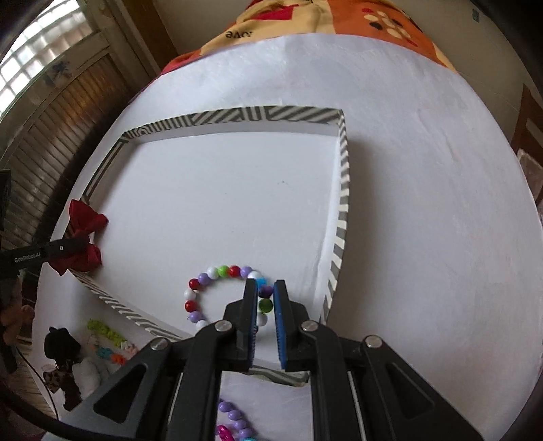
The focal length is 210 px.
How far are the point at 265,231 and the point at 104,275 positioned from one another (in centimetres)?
19.4

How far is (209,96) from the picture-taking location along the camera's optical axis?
0.268 metres

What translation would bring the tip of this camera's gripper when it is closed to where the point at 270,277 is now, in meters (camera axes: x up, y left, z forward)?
(0.003, -0.005, 0.023)

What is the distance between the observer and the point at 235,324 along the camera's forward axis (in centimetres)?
7.8

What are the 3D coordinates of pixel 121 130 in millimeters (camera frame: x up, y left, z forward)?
(221, 306, 337)

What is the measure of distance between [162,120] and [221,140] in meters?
0.099

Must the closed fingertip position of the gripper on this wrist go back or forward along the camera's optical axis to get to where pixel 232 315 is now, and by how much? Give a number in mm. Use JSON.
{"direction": "back", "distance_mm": 43}

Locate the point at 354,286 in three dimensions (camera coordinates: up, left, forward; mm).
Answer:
(-40, -67, 136)

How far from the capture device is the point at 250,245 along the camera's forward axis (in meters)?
0.166

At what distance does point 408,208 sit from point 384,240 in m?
0.043

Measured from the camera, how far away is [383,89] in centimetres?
19.8

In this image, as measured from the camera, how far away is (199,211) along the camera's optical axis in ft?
0.628

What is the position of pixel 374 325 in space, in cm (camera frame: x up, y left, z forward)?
(-6.6, -7.9, 12.1)

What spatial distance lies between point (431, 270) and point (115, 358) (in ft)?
0.969

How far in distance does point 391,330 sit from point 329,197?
0.119 metres

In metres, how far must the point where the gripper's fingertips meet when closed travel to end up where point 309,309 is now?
0.037

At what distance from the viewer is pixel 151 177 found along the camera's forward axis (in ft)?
0.768

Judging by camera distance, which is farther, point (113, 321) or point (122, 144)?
point (122, 144)

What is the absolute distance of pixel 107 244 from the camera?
0.674 feet

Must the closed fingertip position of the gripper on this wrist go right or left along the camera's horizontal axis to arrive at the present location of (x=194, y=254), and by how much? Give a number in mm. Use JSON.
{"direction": "left", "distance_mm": 59}

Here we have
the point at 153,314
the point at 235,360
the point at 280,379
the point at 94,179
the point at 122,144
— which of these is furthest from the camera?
the point at 122,144

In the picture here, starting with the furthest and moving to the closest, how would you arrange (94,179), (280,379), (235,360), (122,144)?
(122,144) > (94,179) > (280,379) > (235,360)

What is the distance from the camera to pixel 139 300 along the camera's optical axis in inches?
6.52

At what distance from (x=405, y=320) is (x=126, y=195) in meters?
0.330

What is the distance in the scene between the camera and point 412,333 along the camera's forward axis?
0.361 feet

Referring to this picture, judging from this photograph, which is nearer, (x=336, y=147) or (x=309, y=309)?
(x=309, y=309)

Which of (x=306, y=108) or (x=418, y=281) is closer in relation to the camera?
(x=418, y=281)
